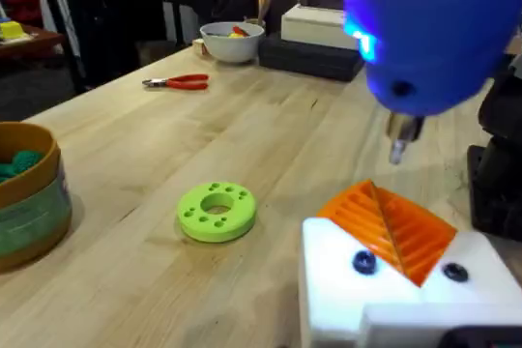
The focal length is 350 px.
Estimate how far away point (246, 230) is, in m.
0.390
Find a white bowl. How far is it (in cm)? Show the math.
Pixel: (230, 41)
Edge pixels: (204, 42), (258, 42)
Apparent span = 258 - 204 = 54 px
Real span ≈ 12.5 cm
Depth = focal length * real span / apparent span = 350 * 12.5 / 54 = 81.0 cm
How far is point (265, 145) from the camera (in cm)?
55.1
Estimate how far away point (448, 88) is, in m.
0.087
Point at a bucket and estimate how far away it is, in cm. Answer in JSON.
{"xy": [19, 209], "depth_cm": 31.3}
